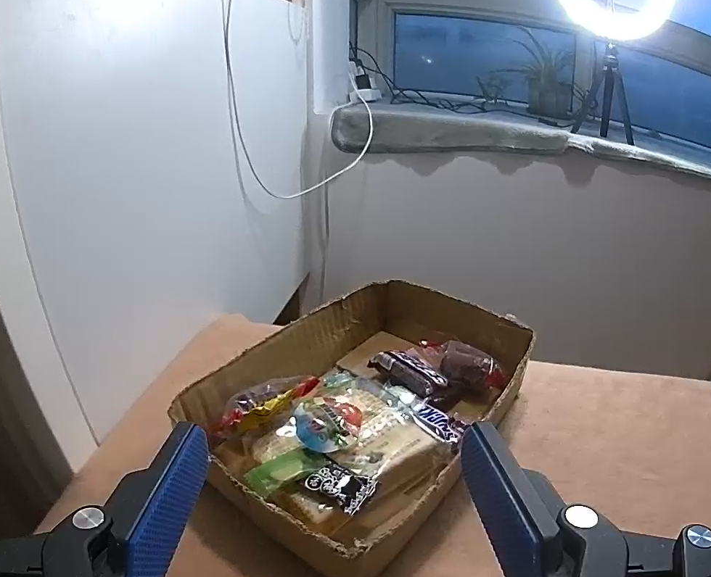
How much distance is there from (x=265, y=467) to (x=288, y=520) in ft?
0.188

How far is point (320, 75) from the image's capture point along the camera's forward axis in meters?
0.772

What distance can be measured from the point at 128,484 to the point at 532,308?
85.0 centimetres

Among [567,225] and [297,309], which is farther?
[297,309]

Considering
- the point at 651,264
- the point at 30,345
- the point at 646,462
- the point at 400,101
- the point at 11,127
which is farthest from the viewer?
the point at 400,101

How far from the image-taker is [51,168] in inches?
9.66

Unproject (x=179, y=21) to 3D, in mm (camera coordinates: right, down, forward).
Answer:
(-165, -262, 353)

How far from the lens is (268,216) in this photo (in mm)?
657

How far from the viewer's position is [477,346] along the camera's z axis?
0.401 meters

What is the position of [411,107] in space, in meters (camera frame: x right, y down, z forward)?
(0.119, -0.384, 0.890)

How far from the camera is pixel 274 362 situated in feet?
1.160

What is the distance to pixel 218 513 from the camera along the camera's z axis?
0.263 m

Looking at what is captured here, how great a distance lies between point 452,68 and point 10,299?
4.747 feet

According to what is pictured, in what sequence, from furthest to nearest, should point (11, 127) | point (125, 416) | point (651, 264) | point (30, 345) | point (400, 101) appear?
point (400, 101)
point (651, 264)
point (125, 416)
point (30, 345)
point (11, 127)

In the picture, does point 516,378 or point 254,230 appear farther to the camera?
point 254,230

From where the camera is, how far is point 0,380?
24.0 cm

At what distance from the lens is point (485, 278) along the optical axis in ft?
2.729

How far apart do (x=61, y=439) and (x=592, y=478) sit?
1.329 feet

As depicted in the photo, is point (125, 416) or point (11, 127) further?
point (125, 416)

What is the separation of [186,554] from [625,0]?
160.1 centimetres

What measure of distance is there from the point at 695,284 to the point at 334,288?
76.8 cm

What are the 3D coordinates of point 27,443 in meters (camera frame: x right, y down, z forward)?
(-0.258, 0.119, 0.267)

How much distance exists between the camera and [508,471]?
8.6cm
